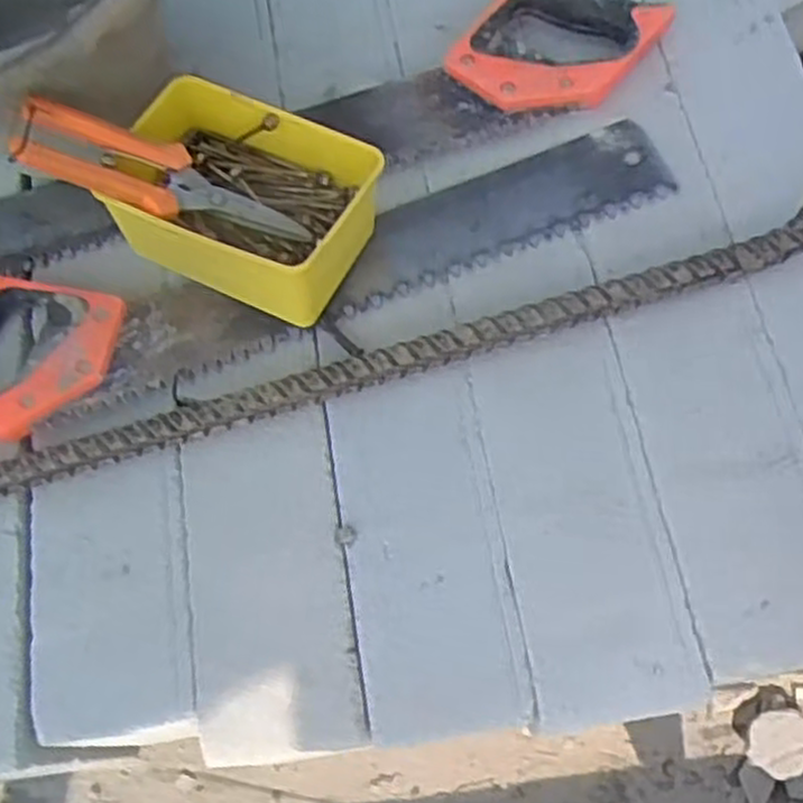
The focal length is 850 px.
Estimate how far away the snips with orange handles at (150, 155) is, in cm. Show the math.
Opposite edges: (19, 133), (313, 237)
Physical size ≈ 20.0 cm
Apparent size = √((313 - 19)² + (237 - 133)²) = 312 px
Depth = focal length × physical size / apparent size = 850 × 20.0 / 312 = 54.5 cm
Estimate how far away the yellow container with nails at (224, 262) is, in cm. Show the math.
Opposite edges: (131, 129), (371, 237)
Physical size ≈ 17.9 cm
Apparent size = √((371 - 131)² + (237 - 129)²) = 263 px
Depth = focal length × physical size / apparent size = 850 × 17.9 / 263 = 57.9 cm
